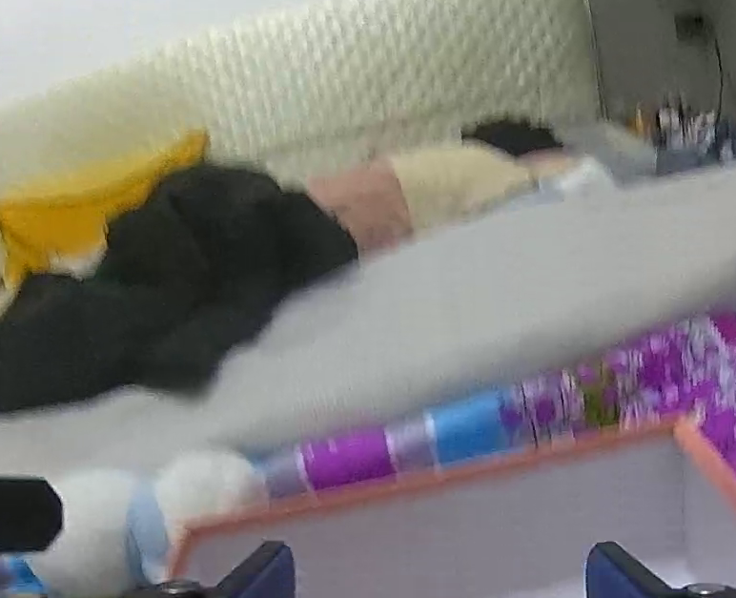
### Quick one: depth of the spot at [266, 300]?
The spot at [266, 300] lies at roughly 0.952 m from the camera.

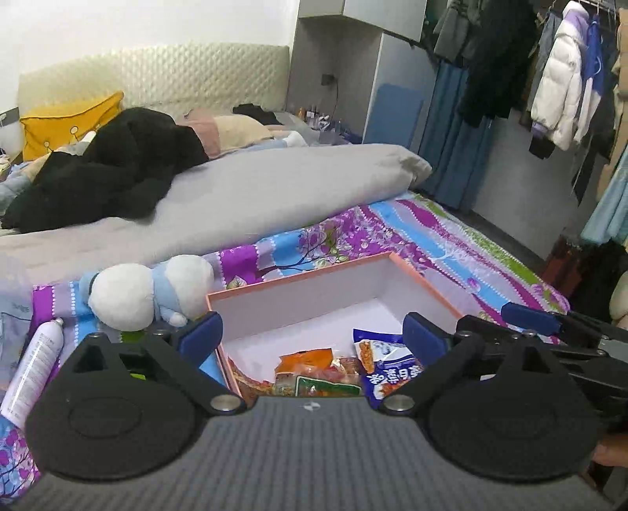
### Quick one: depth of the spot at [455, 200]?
The spot at [455, 200] lies at roughly 2.249 m from the camera.

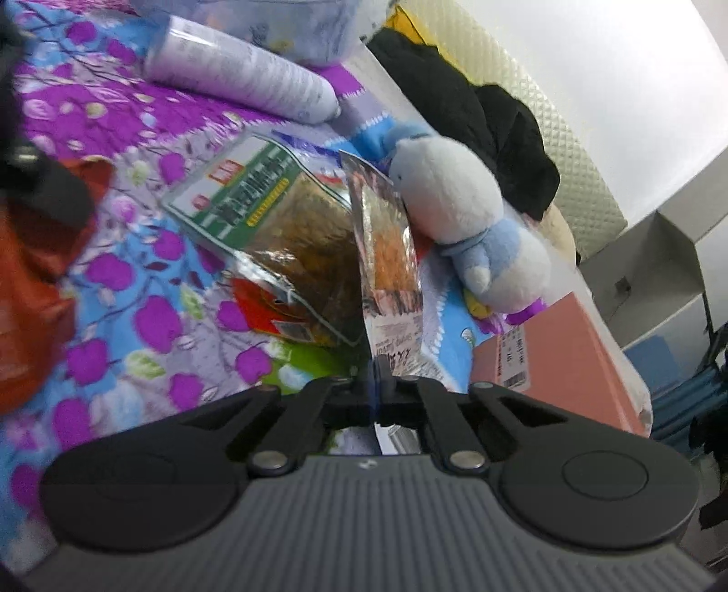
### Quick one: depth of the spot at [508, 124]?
The spot at [508, 124] lies at roughly 0.706 m from the camera.

